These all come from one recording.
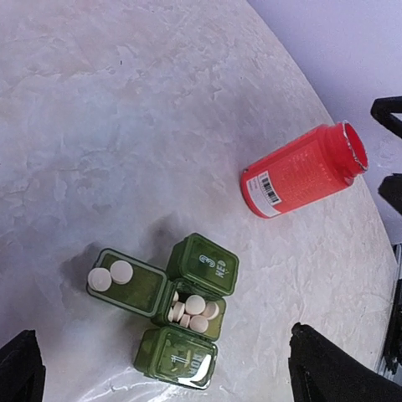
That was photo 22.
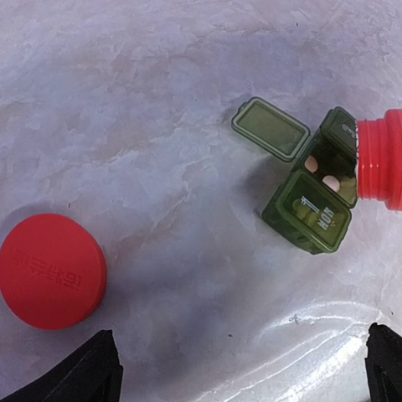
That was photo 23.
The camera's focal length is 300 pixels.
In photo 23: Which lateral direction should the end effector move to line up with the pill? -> right
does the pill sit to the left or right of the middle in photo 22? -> left
